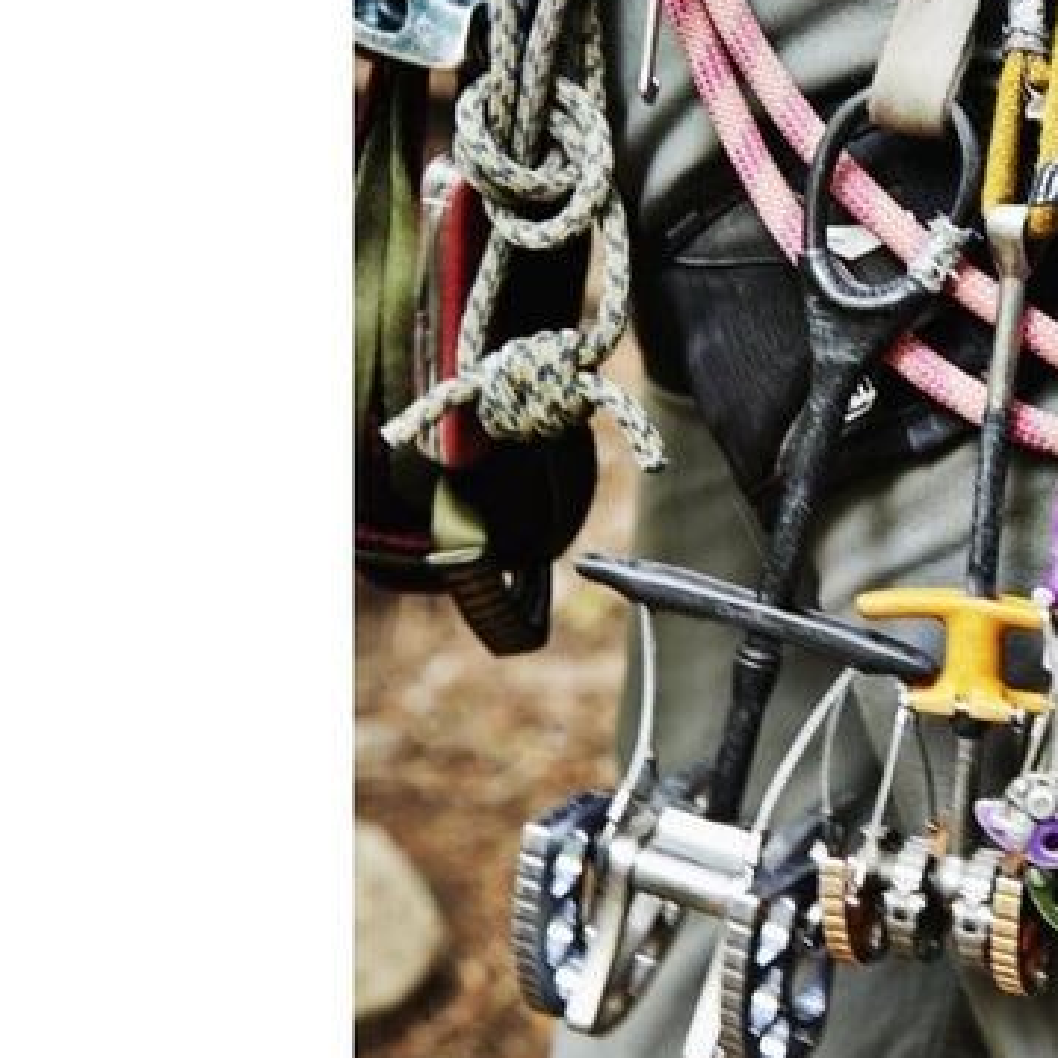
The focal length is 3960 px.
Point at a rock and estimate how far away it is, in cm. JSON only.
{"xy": [391, 926], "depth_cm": 198.3}
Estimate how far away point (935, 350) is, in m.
1.096
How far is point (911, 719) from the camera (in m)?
1.095
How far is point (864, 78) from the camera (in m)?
1.106
